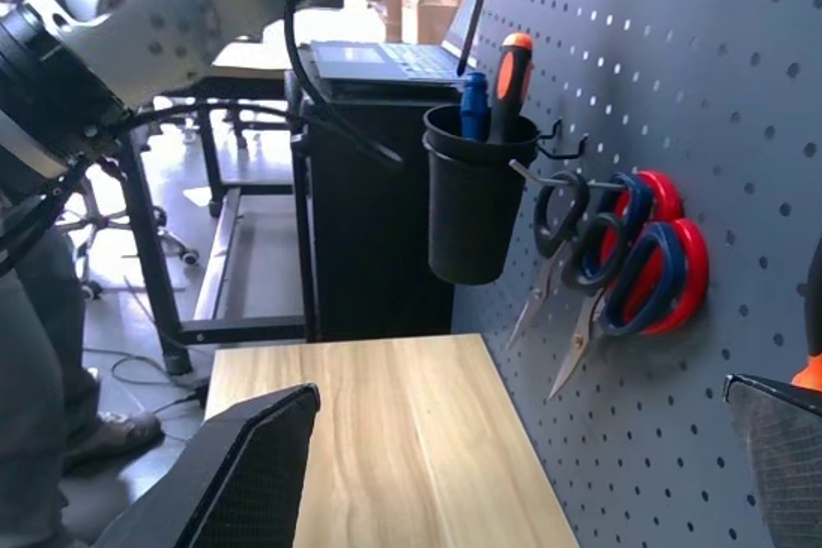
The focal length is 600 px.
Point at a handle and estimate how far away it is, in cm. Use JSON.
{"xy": [517, 45], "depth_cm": 39.8}
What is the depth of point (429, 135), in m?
0.40
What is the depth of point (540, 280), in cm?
47.4
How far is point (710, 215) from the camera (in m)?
0.28
